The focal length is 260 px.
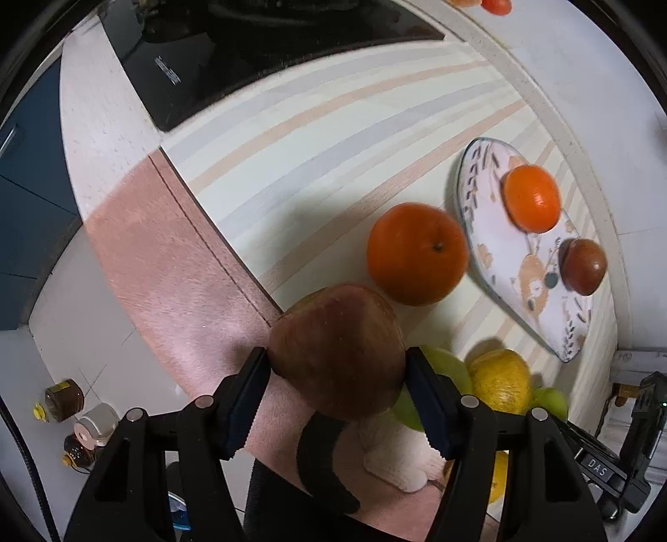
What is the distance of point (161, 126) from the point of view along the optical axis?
13.8 centimetres

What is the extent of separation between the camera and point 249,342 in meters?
0.150

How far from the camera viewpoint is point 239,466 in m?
0.794

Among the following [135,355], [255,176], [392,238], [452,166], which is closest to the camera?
[392,238]

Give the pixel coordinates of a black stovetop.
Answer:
(250, 54)

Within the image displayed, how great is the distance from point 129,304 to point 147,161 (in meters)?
0.107

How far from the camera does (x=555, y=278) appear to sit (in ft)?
0.695

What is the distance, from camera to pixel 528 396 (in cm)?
13.2

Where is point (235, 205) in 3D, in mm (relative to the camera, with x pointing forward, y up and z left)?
(153, 51, 65)

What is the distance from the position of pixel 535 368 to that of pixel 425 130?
27.0 cm

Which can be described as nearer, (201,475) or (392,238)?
(201,475)

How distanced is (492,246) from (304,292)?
6.33 inches

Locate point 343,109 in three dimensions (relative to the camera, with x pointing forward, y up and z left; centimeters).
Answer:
(17.4, 14.2, -0.6)

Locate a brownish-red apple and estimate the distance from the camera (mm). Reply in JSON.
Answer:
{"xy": [337, 350], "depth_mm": 92}

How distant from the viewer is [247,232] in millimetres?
154

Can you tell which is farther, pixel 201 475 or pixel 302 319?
pixel 302 319

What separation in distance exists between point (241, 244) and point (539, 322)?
0.276 m

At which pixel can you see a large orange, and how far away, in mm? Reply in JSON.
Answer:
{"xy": [417, 252], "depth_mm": 127}

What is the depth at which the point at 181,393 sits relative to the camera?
2.628 ft

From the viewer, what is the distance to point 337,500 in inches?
6.04
